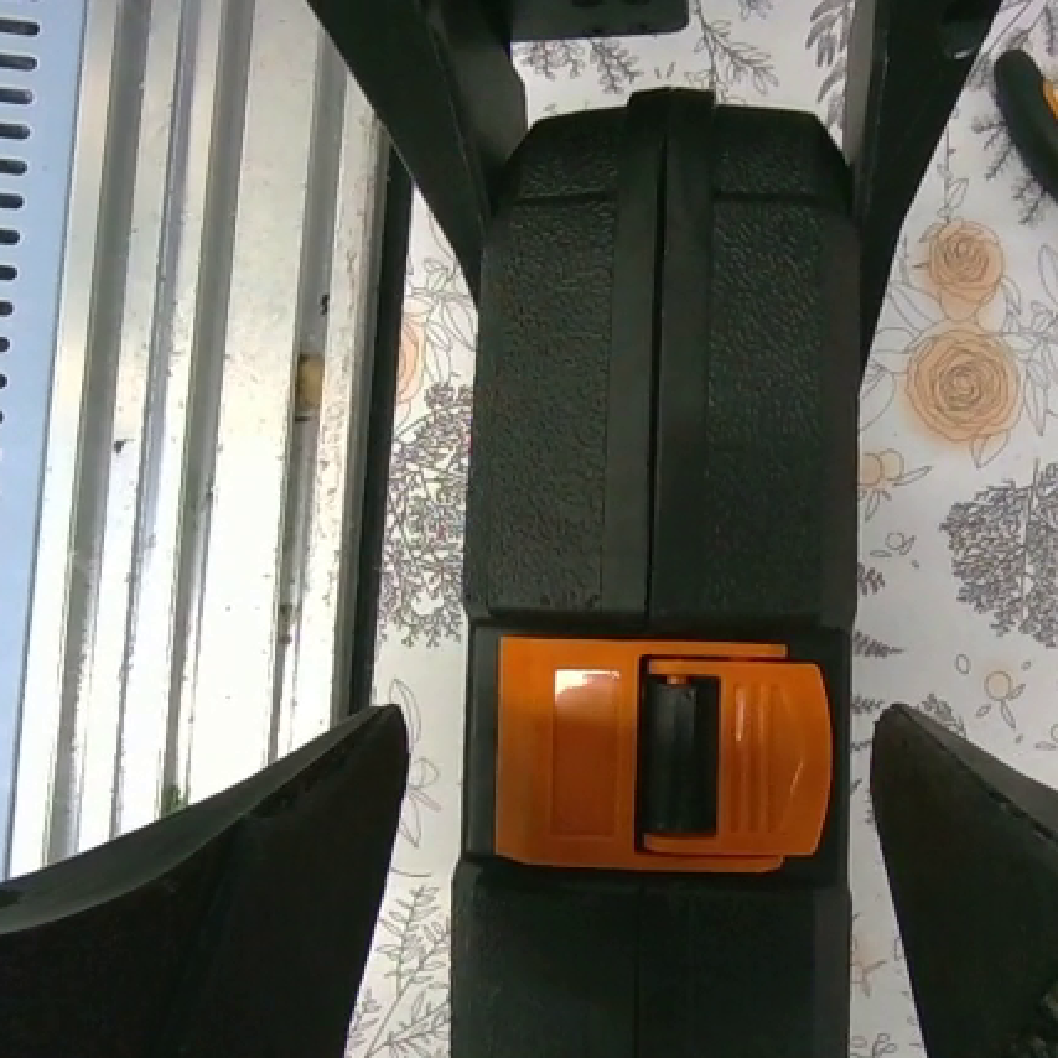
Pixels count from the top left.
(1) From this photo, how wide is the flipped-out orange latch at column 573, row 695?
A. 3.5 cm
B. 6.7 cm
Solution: A
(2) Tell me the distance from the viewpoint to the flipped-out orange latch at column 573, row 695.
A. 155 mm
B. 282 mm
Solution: A
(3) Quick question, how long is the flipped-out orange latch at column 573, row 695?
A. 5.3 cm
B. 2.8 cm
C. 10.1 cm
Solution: A
